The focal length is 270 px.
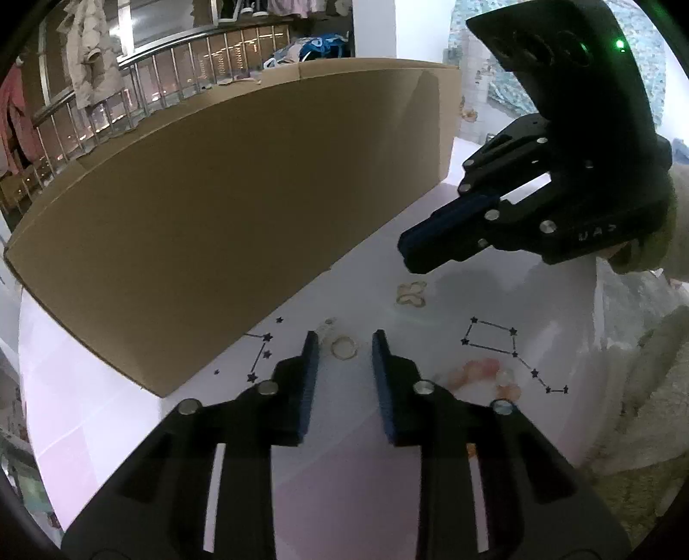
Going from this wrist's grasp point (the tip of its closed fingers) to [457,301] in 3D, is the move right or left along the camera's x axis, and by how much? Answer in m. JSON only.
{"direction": "right", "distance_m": 0.064}

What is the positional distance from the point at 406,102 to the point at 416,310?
122 millimetres

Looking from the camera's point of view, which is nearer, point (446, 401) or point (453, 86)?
point (446, 401)

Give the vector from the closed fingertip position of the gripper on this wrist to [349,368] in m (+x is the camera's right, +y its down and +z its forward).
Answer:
(0.001, 0.010, -0.009)

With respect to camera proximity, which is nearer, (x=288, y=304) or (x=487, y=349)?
(x=487, y=349)

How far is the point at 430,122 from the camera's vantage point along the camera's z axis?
161 millimetres

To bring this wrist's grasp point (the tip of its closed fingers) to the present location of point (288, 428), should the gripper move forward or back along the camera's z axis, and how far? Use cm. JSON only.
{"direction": "back", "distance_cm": 6.4}

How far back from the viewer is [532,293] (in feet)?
0.472

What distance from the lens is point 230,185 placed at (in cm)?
8.5

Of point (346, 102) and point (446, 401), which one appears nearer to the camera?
point (446, 401)

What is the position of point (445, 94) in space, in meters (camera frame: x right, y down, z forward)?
(0.074, -0.135, 0.154)

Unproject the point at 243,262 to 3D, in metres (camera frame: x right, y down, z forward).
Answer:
(-0.046, -0.006, 0.110)

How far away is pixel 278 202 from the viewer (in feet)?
0.351

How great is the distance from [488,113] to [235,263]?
173.5 cm

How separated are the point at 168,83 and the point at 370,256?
7.347ft

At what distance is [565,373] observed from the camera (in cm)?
10.5

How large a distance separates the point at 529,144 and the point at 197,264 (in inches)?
6.96

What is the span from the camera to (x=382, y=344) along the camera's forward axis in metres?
0.109

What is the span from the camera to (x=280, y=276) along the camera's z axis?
135 millimetres

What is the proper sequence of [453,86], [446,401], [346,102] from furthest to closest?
[453,86], [346,102], [446,401]

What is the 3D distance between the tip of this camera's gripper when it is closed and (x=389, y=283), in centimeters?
4.6

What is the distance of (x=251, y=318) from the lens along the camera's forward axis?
133 millimetres

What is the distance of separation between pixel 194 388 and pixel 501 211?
17.3cm

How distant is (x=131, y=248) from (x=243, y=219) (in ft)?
0.152

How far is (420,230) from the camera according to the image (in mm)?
125

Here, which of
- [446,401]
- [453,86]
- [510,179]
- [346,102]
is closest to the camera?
[446,401]

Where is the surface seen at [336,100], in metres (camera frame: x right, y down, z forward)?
(-0.005, -0.075, 0.095)
